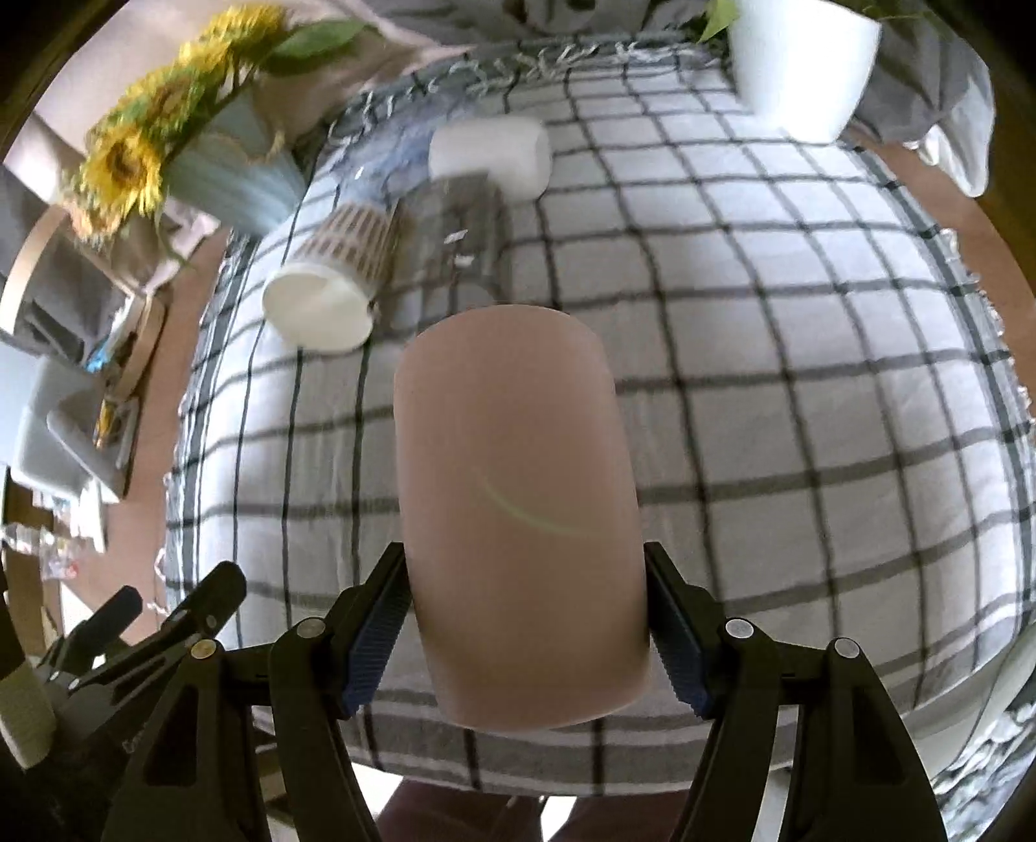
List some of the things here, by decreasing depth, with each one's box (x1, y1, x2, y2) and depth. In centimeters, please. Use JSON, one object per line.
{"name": "patterned paper cup", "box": [262, 204, 395, 352], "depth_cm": 19.8}
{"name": "white cup", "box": [428, 115, 552, 203], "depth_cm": 19.4}

